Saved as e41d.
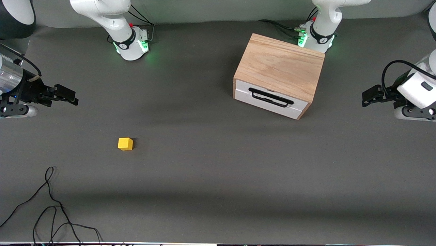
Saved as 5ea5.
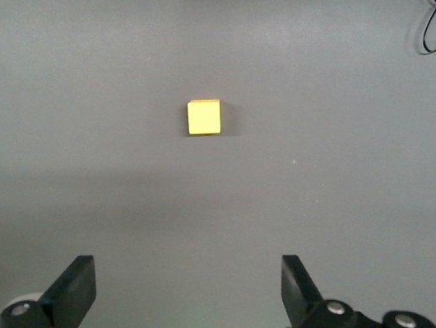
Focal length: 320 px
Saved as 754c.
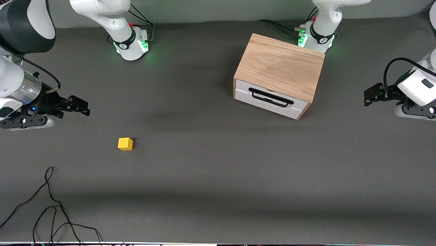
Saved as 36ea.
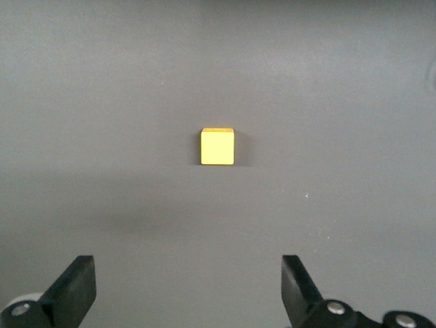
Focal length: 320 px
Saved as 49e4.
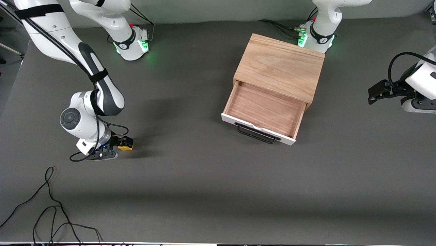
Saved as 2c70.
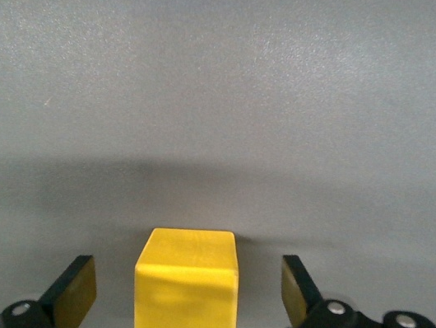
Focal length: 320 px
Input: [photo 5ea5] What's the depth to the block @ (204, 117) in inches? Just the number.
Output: 20.0
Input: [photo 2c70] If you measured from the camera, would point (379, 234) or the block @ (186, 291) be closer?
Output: block @ (186, 291)
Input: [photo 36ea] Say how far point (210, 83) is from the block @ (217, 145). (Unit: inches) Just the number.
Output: 4.2
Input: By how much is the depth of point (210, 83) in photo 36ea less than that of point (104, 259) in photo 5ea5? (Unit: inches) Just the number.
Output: 4.5
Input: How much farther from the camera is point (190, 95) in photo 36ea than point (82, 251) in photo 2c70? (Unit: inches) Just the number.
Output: 12.7
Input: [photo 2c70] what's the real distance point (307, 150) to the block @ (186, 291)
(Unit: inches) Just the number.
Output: 4.2
